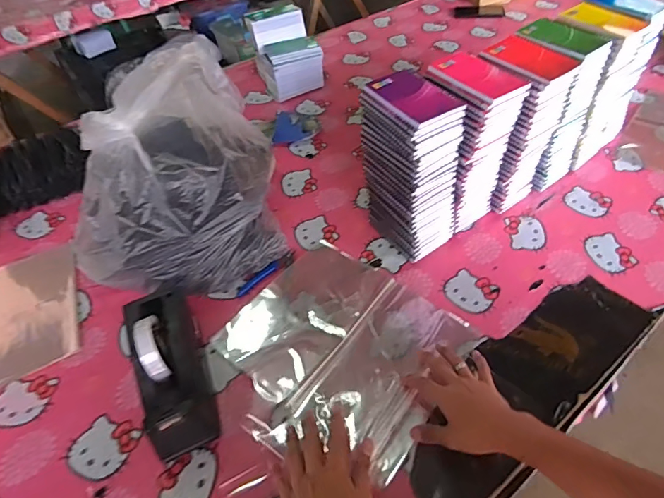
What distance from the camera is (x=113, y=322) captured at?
0.78 meters

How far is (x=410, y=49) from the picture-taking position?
1325mm

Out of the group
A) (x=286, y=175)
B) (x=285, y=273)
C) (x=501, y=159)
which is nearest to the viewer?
(x=501, y=159)

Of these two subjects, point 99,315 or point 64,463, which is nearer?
point 64,463

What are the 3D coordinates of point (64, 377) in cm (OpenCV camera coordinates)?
(-39.6, 18.7, 73.5)

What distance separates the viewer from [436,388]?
1.883 feet

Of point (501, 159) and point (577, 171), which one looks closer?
point (501, 159)

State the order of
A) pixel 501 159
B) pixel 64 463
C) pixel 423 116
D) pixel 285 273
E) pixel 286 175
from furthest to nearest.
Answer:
pixel 286 175 → pixel 285 273 → pixel 501 159 → pixel 64 463 → pixel 423 116

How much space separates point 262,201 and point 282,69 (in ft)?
1.68

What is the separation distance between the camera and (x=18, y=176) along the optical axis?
0.99 metres

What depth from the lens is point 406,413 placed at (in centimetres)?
61.9

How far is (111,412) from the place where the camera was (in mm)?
682

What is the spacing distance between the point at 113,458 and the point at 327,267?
0.39m

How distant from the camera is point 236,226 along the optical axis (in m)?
0.77

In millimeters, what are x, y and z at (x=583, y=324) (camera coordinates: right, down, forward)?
(396, 115, 667)

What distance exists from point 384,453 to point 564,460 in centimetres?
22.4

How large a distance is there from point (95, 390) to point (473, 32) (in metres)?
1.37

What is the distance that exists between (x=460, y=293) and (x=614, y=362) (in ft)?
0.79

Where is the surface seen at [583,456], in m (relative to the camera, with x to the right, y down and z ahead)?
(0.255, 0.205, 0.439)

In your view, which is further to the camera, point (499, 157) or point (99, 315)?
point (99, 315)

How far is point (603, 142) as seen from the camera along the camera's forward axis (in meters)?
0.88

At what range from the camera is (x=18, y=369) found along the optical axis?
29.79 inches

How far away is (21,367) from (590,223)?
989mm
